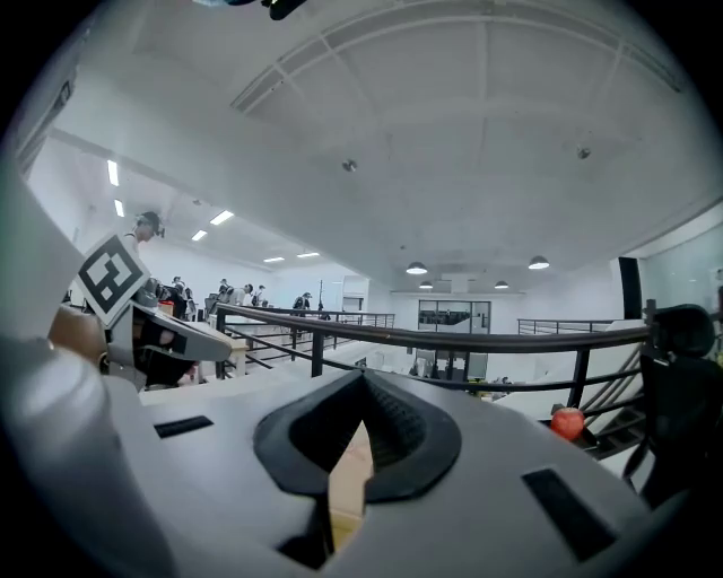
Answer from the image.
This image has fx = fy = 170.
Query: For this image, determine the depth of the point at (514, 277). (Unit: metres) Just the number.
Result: 5.13
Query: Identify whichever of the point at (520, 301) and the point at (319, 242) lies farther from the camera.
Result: point at (520, 301)
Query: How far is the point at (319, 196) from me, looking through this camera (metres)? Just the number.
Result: 2.74
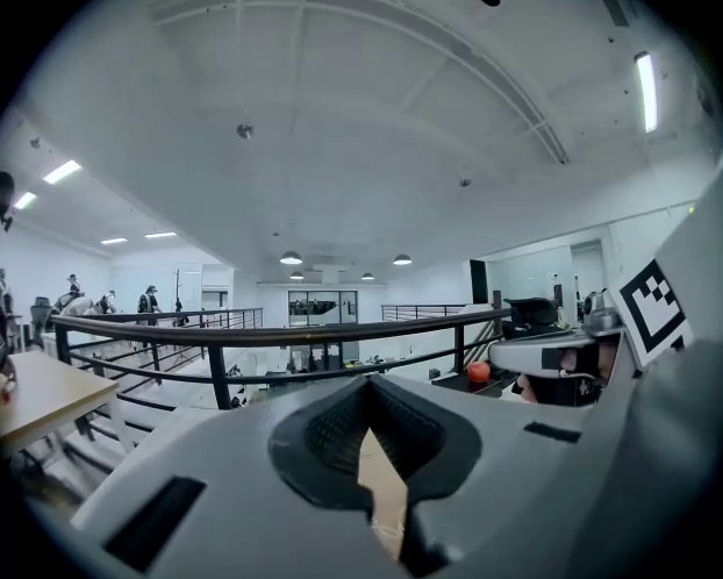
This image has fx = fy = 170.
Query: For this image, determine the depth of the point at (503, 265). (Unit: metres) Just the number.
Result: 4.43
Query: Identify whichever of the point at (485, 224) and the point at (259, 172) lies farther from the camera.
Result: point at (485, 224)
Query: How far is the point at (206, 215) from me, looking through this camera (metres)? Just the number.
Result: 2.20
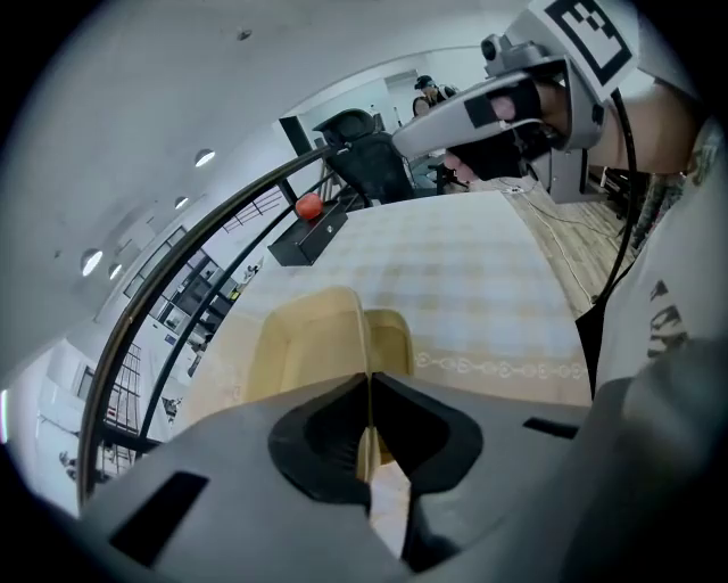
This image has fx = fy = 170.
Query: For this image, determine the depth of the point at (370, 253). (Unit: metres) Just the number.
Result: 0.39
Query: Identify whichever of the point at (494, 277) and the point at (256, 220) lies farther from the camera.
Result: point at (256, 220)
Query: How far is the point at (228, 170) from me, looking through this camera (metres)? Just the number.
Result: 3.65
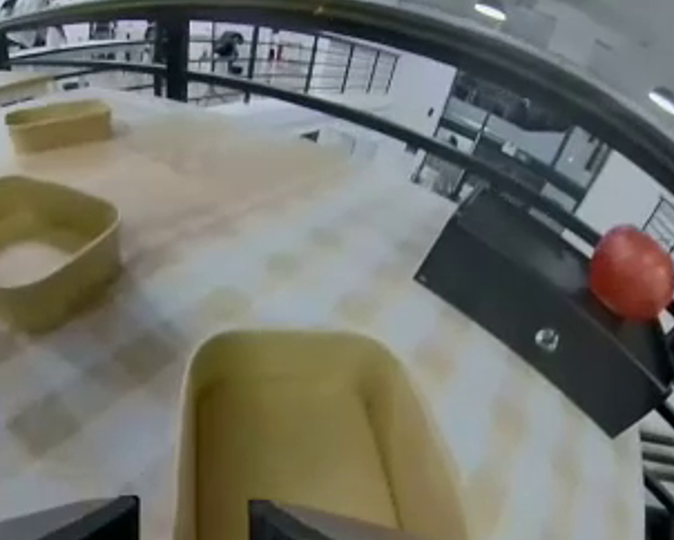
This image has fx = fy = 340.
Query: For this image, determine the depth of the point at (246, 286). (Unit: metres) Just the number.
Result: 0.25
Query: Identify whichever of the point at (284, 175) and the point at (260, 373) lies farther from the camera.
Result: point at (284, 175)
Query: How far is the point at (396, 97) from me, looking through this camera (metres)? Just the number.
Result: 6.40
